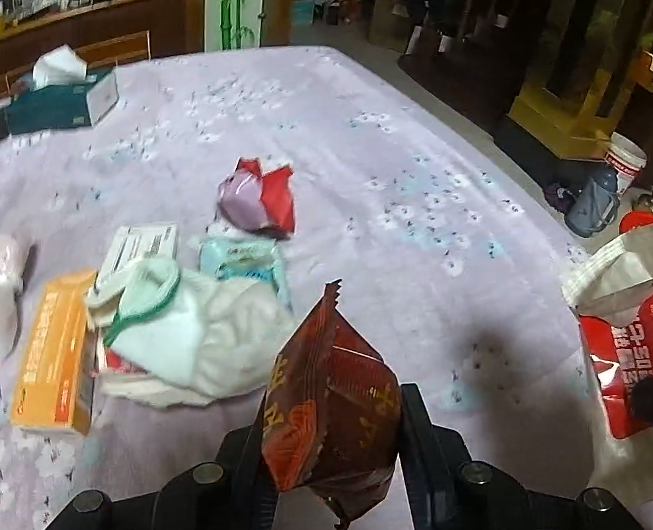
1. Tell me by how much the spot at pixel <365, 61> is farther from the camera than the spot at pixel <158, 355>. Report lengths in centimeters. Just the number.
280.7
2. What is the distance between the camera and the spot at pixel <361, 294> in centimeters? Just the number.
28.1
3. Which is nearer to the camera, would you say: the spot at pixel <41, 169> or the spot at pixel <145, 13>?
spot at pixel <41, 169>
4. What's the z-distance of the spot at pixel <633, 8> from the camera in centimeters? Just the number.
120.0
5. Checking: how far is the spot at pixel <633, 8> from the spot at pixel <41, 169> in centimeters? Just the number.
222.3
